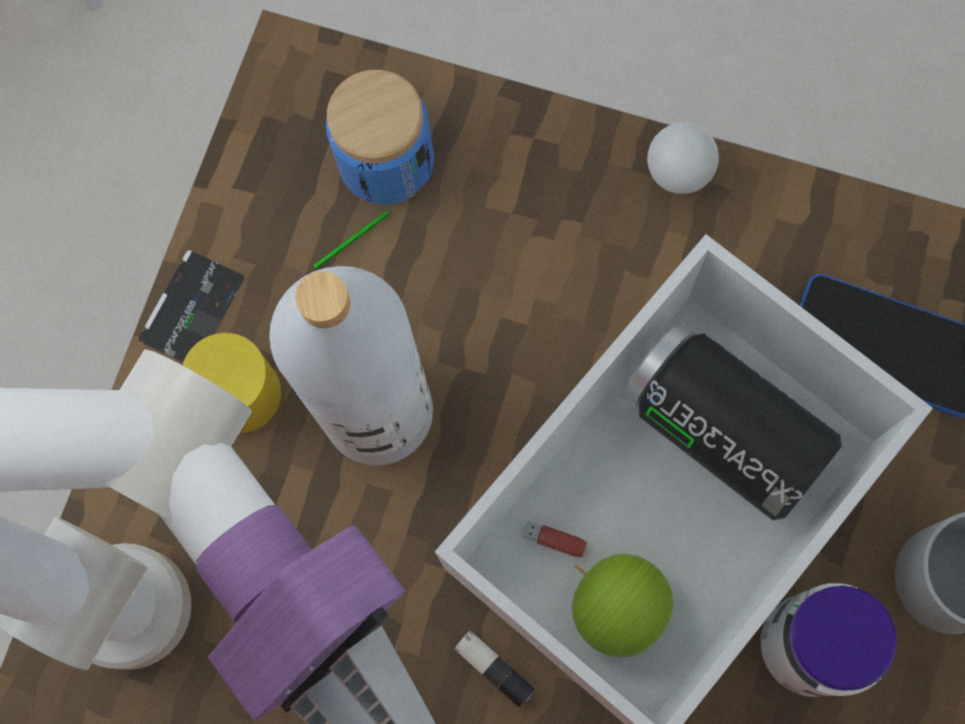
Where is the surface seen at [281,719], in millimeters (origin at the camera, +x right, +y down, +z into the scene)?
(-152, 270, 1021)

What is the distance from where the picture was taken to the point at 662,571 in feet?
3.402

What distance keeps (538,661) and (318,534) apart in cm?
19.5

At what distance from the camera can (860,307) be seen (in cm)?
107.8

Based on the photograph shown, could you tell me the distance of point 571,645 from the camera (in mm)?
1025

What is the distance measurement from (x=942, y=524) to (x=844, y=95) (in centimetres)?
111.1

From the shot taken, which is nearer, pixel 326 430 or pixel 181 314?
pixel 326 430

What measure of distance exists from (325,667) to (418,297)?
42.1cm

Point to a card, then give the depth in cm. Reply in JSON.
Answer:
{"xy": [190, 305], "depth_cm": 110.3}

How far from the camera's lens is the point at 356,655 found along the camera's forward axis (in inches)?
27.96

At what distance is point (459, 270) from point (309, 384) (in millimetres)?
297

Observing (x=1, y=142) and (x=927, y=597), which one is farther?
(x=1, y=142)

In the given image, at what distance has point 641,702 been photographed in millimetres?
1013

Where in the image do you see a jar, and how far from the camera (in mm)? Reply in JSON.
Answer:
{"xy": [731, 419], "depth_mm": 947}

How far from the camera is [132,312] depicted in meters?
1.892

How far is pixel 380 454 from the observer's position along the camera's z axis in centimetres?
102.5

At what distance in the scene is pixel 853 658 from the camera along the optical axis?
2.975 ft

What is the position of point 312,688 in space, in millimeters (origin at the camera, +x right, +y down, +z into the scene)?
(-94, 181, 750)

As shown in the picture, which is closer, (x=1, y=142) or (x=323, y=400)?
(x=323, y=400)
